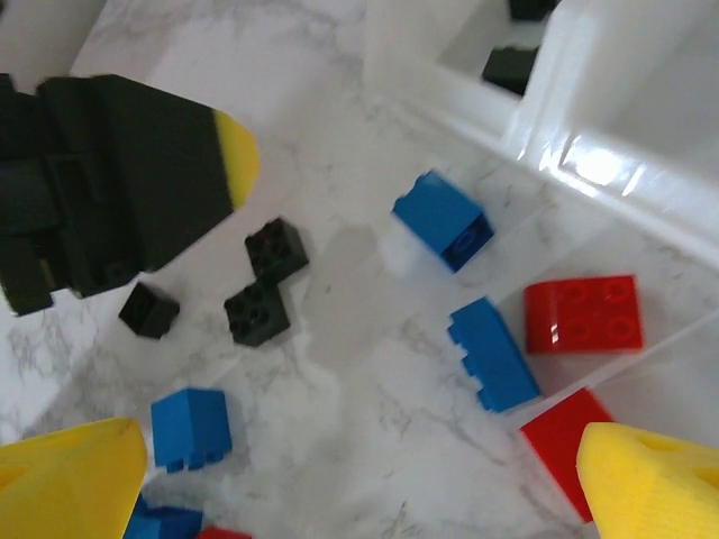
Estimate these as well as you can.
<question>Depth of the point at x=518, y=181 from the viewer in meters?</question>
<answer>0.24 m</answer>
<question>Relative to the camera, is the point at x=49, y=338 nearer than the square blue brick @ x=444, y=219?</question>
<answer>no</answer>
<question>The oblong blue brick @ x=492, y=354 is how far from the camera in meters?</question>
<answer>0.19 m</answer>
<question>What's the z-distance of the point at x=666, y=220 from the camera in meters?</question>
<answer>0.17 m</answer>
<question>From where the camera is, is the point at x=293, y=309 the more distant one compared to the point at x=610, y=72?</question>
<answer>yes</answer>
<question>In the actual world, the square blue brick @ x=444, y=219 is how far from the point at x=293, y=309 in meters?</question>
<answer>0.12 m</answer>
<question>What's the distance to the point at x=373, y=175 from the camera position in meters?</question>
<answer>0.29 m</answer>
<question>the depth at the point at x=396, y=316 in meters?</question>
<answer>0.25 m</answer>
